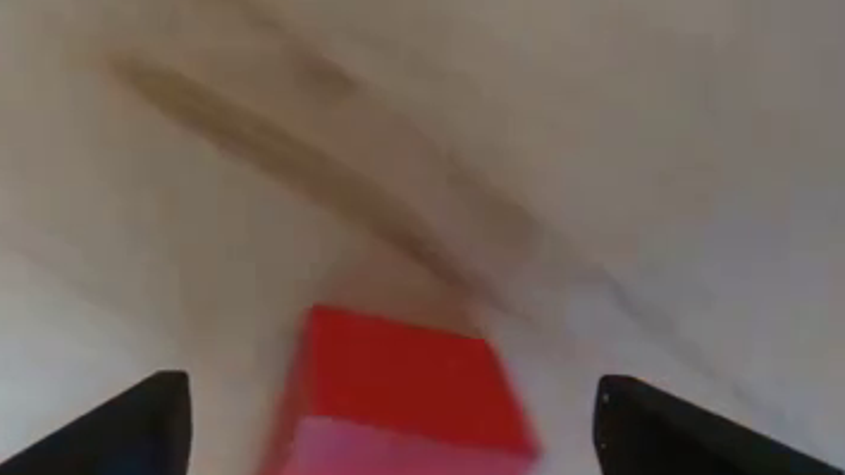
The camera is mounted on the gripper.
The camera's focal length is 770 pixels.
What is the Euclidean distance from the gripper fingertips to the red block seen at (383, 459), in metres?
0.010 m
